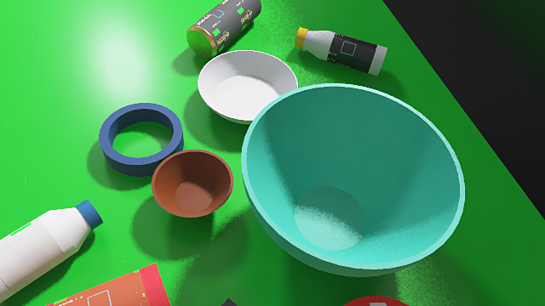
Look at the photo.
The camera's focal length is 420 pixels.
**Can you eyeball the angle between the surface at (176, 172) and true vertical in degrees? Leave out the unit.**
36

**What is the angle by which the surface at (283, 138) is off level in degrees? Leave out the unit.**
62

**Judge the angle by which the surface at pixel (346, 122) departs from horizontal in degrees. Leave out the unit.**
66

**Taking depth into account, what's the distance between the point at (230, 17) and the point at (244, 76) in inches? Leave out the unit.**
4

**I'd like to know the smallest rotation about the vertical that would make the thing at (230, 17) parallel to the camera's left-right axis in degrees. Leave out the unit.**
60

